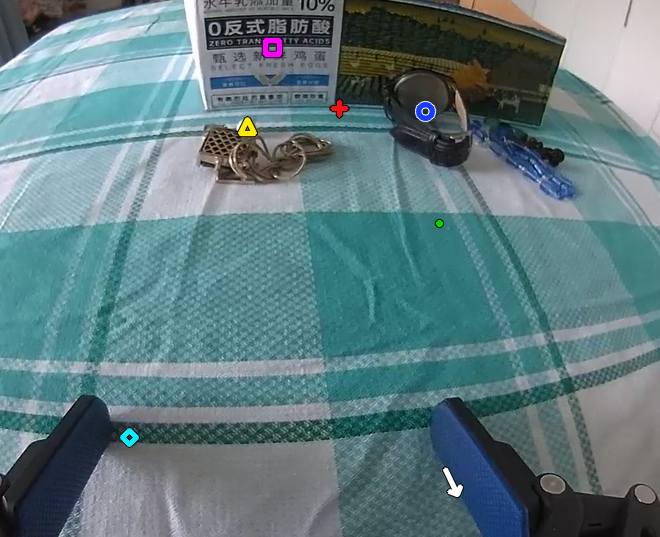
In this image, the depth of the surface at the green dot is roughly 176 mm.
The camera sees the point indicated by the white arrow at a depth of 97 mm.
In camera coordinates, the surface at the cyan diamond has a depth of 96 mm.
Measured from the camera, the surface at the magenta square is 205 mm away.
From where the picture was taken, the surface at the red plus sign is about 243 mm away.
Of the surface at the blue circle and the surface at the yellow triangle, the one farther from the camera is the surface at the blue circle.
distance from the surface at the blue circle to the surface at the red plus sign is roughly 58 mm
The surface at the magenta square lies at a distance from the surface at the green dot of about 143 mm.
